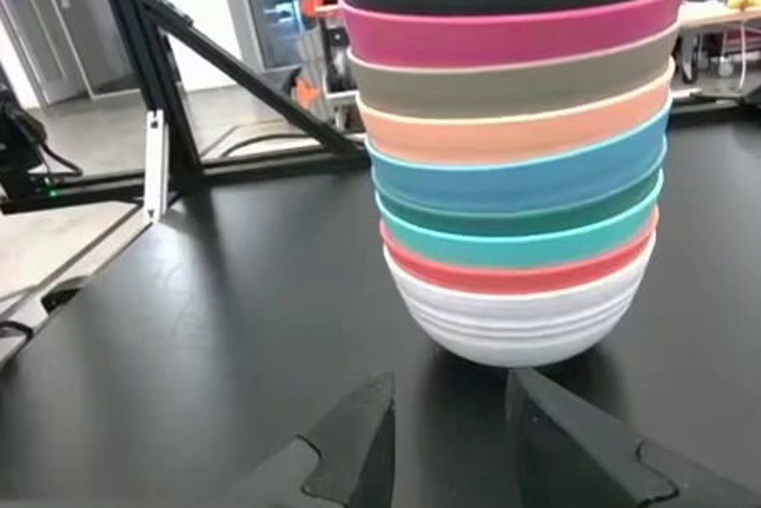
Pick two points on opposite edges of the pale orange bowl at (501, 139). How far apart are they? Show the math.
True size ≈ 13.2 cm
Opposite edges: (370, 139), (665, 102)
Size in pixels = √((665 − 370)² + (139 − 102)²) = 297 px
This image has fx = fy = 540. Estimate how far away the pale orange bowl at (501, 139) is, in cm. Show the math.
Depth = focal length × true size / size in pixels = 540 × 13.2 / 297 = 24.0 cm
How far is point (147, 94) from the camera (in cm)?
70.1
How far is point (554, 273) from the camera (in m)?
0.254
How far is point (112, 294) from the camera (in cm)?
50.2
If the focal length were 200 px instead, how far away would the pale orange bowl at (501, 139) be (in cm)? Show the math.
Depth = focal length × true size / size in pixels = 200 × 13.2 / 297 = 8.9 cm
